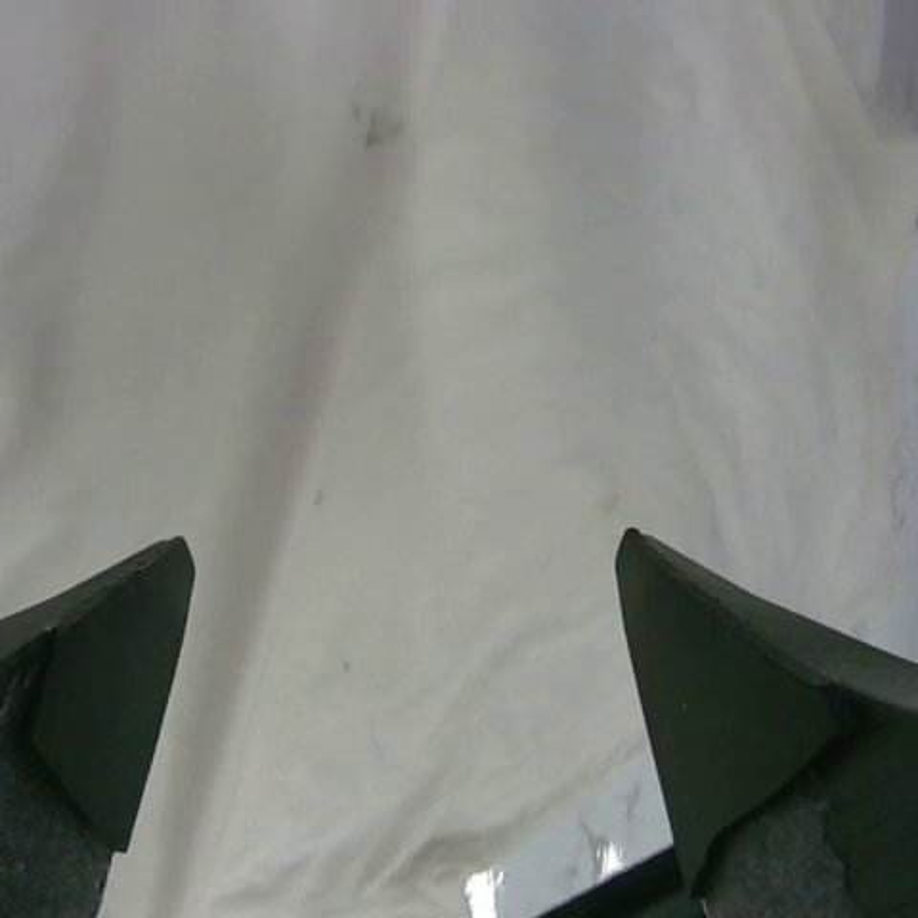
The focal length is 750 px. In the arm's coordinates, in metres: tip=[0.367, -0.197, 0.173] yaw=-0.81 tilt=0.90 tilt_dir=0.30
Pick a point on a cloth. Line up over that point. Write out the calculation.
Cloth: at (391, 301)
Going straight down, the gripper lands at: (201, 473)
Error right in the image ~ 0.081 m
Error up in the image ~ 0.069 m
Image right, in the arm's axes = (cos(yaw), sin(yaw)) = (cos(-0.81), sin(-0.81)) = (0.689, -0.724)
Image up, in the arm's axes = (-sin(yaw), cos(yaw)) = (0.724, 0.689)
Move = error right * image right + error up * image up = 0.081 * (0.689, -0.724) + 0.069 * (0.724, 0.689) = (0.106, -0.011) m
Goal = tip + move = (0.367, -0.197) + (0.106, -0.011) = (0.473, -0.208) m
Distance to move = sqrt(0.106**2 + (-0.011)**2) = 0.107 m
Lined up before the move (within 0.02 m)? 0.107 >= 0.02, so no
